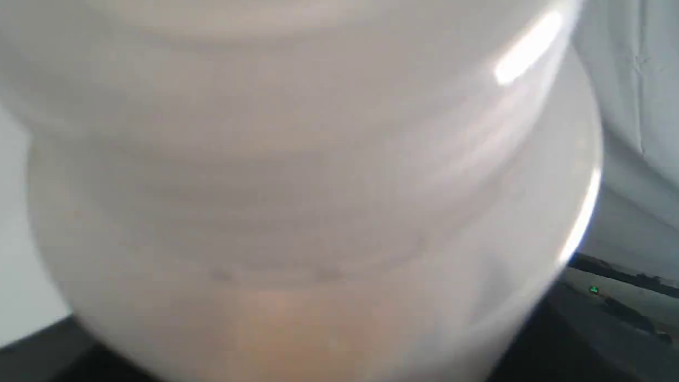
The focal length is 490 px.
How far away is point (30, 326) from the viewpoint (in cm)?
24.8

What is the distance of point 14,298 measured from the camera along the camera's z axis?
0.780ft

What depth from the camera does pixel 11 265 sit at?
0.23 metres

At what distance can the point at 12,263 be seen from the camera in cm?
23.3

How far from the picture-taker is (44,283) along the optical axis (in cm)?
24.9

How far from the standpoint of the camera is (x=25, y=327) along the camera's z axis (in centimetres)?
24.6
